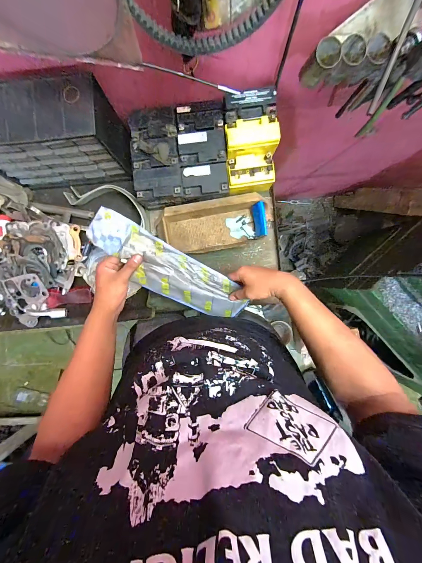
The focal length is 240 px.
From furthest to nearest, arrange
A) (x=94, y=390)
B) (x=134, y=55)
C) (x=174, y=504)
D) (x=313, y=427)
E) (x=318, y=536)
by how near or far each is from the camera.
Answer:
1. (x=94, y=390)
2. (x=134, y=55)
3. (x=313, y=427)
4. (x=174, y=504)
5. (x=318, y=536)

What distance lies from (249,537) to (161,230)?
0.584m

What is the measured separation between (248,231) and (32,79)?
0.540 metres

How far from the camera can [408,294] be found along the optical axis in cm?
82.8

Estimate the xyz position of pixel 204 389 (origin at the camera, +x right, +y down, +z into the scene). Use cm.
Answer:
(-0.8, 13.3, 29.7)

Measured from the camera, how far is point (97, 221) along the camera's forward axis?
45.3cm

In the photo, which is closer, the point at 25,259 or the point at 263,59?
the point at 263,59

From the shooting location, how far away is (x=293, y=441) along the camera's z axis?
222 mm

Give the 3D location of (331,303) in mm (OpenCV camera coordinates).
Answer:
(589, 106, 1184)

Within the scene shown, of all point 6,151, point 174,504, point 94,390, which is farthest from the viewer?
point 6,151

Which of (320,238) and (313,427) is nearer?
(313,427)

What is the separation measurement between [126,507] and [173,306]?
496mm

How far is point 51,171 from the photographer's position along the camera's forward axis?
59.6cm

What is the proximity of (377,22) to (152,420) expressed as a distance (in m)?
0.655

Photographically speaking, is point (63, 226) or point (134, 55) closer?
point (134, 55)

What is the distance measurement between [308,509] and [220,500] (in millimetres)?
64

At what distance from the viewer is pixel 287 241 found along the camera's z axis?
136.7 centimetres

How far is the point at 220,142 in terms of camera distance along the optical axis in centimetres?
55.7

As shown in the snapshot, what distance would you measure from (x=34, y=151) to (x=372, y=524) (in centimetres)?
73.7

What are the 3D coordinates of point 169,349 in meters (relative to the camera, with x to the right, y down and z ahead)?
(-0.064, 0.105, 0.375)

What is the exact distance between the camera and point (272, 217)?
0.663 meters

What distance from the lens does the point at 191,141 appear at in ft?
1.823

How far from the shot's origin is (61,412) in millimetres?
383
